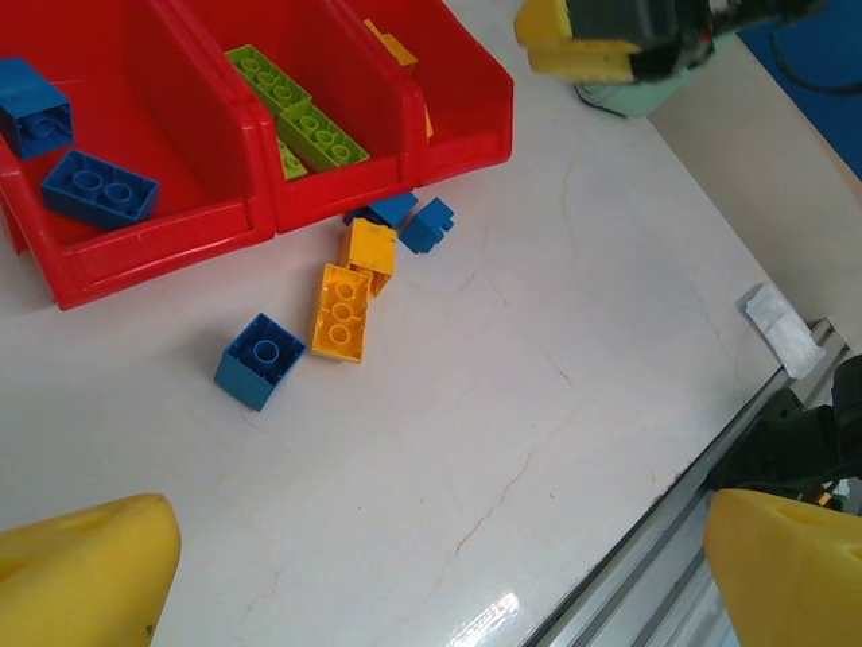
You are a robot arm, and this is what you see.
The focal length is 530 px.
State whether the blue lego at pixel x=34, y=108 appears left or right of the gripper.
left

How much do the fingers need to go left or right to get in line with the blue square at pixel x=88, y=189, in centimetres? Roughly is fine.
left 19 centimetres

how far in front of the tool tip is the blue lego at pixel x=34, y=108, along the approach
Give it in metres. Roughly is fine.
0.23 metres

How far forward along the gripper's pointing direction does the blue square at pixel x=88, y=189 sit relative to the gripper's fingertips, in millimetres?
215 millimetres

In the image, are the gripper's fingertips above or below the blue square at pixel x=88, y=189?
below

